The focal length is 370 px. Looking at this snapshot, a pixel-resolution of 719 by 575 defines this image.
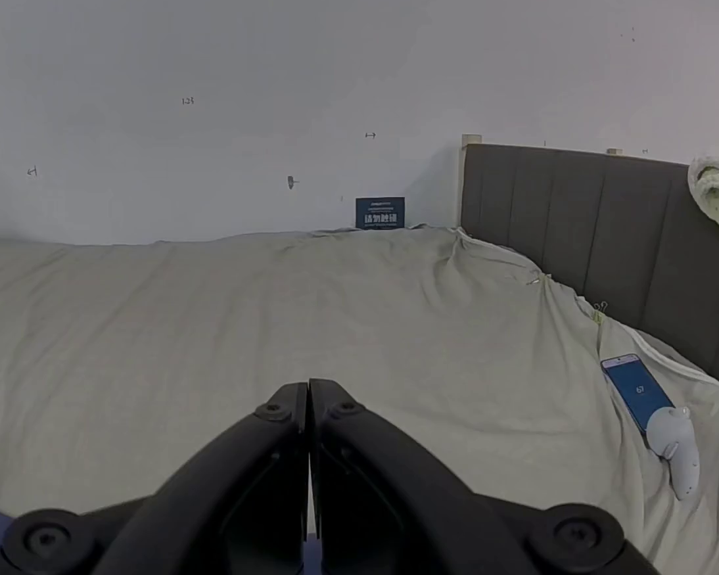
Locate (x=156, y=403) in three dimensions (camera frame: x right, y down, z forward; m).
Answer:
(-0.253, 0.159, 0.422)

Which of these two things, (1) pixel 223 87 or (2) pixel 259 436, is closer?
(2) pixel 259 436

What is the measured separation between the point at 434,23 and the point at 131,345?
131.4 centimetres

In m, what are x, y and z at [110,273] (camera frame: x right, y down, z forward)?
(-0.621, -0.015, 0.800)

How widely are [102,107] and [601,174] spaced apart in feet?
4.655

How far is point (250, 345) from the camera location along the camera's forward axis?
568 mm

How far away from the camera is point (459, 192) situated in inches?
50.30

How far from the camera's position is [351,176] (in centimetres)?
121.8

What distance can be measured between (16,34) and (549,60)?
82.43 inches

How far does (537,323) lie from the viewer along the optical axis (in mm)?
616

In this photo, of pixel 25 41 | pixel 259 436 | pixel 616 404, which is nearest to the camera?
pixel 259 436

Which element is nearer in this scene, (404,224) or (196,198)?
(196,198)

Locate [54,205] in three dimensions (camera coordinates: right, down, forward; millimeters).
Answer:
(-1093, -254, 1019)

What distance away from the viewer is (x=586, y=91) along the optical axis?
1271 mm

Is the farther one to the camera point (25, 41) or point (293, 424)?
point (25, 41)

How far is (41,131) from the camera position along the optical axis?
2.978ft

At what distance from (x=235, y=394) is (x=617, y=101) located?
1.865 metres

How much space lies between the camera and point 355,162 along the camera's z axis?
3.946 feet

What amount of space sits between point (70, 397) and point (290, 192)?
94.7 centimetres

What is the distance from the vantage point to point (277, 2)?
94.2 centimetres

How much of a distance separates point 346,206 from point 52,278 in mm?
937

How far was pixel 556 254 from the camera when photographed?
758 millimetres

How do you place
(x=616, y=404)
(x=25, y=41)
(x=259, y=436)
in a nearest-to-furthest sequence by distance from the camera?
(x=259, y=436), (x=616, y=404), (x=25, y=41)
